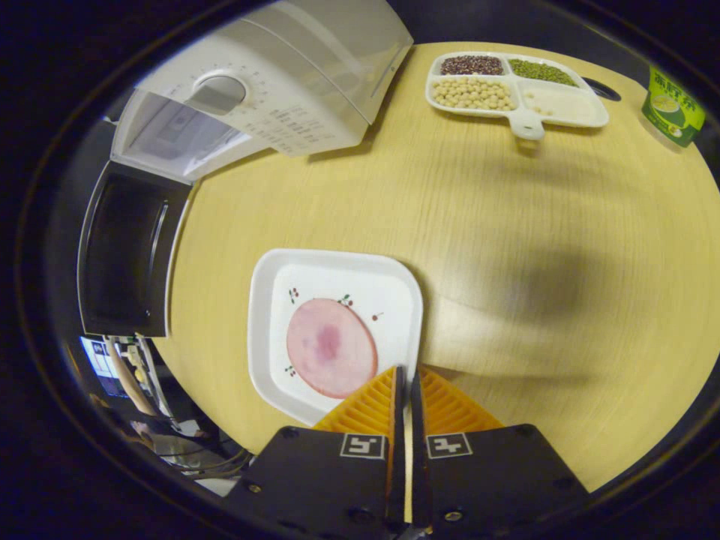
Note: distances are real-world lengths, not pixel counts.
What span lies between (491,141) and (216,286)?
34.5 centimetres

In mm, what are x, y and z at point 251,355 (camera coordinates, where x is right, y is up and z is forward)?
(-104, -88, 194)

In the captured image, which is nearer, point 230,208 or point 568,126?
point 568,126

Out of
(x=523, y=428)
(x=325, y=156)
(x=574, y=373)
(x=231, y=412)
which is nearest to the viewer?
(x=523, y=428)

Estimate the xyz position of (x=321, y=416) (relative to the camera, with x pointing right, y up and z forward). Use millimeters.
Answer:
(-38, -135, 162)

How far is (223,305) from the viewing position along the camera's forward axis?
26.4 centimetres

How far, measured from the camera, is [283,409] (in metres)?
0.171

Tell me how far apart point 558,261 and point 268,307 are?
22.9cm

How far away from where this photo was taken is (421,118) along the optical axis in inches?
6.52

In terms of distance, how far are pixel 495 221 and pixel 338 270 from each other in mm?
114

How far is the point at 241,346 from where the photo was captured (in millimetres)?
240

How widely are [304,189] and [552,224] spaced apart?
0.207 meters

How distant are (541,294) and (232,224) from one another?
32.4cm

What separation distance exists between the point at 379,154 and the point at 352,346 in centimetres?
17.1

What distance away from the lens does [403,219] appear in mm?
162

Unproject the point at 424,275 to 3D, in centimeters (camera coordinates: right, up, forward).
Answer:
(4.1, -0.4, 14.9)

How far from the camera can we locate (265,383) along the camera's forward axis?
19.6cm

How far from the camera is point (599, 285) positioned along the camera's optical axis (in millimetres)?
92

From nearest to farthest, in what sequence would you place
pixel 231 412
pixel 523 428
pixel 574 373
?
pixel 523 428, pixel 574 373, pixel 231 412

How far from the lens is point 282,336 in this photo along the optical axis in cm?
19.7

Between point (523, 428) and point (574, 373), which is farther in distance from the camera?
point (574, 373)

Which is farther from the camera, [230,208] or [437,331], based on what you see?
[230,208]

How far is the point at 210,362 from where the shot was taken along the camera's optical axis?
287 mm
